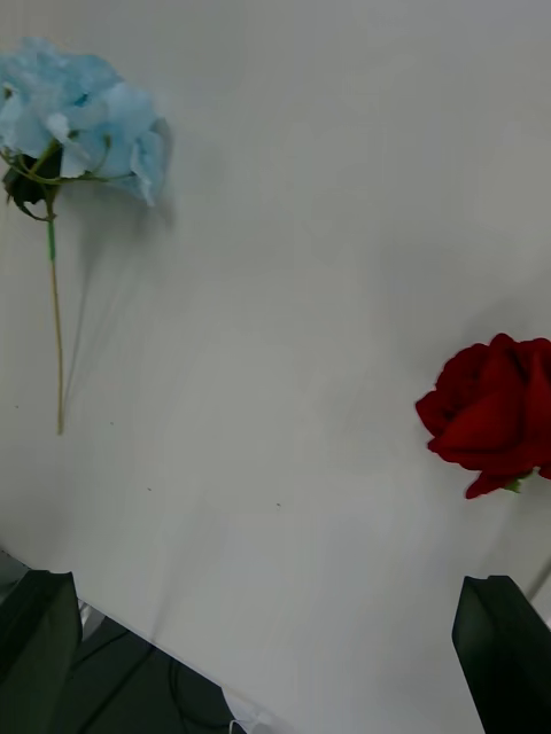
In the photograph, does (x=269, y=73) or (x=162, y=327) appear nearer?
(x=269, y=73)

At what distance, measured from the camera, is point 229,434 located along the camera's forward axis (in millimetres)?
362

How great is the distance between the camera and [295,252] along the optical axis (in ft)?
1.017

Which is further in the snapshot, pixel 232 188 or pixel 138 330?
pixel 138 330

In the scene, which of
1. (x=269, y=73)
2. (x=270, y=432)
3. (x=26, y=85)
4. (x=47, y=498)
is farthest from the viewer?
(x=47, y=498)

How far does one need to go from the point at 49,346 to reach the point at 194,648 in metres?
0.316

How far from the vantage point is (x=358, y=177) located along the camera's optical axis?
28.5 centimetres

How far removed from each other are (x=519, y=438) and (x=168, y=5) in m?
0.348

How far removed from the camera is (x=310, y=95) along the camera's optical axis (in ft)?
0.930

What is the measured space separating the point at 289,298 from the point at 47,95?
188mm

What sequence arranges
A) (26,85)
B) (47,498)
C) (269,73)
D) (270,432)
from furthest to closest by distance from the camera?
(47,498) → (270,432) → (269,73) → (26,85)

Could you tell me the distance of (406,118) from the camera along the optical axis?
26.9 centimetres

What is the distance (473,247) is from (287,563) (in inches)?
10.93

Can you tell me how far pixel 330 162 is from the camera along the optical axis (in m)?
0.289

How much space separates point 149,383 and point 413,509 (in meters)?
0.228

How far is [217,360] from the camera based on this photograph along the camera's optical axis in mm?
350

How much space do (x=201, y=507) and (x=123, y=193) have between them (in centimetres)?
26.3

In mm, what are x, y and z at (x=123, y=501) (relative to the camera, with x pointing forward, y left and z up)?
(417, 135, -124)

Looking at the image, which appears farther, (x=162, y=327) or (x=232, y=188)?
(x=162, y=327)

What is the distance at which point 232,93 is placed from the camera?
299mm

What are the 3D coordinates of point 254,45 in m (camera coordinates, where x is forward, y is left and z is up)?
(0.288, 0.010, 0.208)

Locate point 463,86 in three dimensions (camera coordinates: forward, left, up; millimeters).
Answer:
(255, -111, 162)

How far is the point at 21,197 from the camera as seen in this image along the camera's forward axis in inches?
11.42
